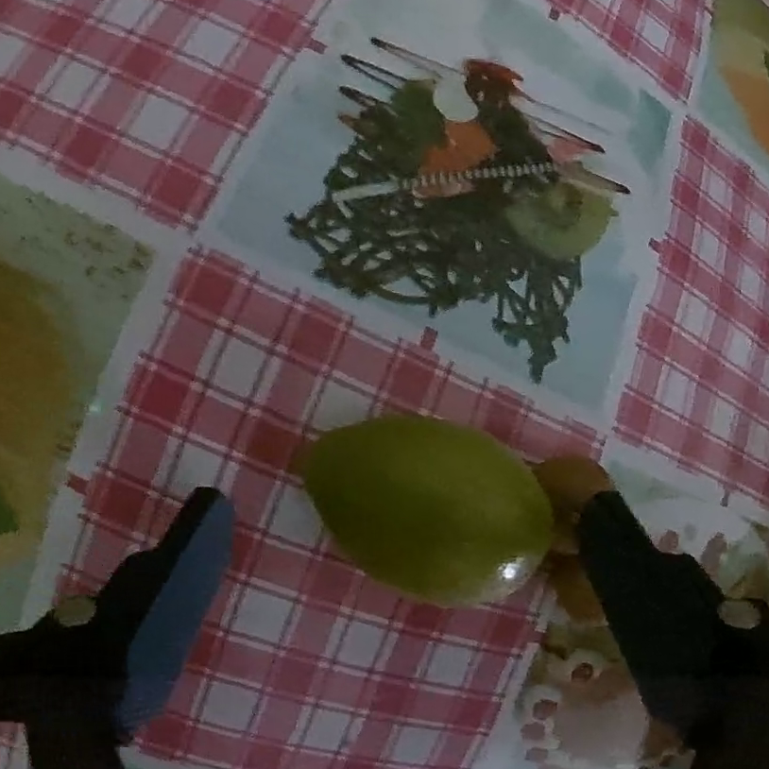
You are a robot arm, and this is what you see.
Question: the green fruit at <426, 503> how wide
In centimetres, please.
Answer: 3.5 centimetres

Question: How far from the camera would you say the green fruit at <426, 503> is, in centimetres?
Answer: 10.6 centimetres

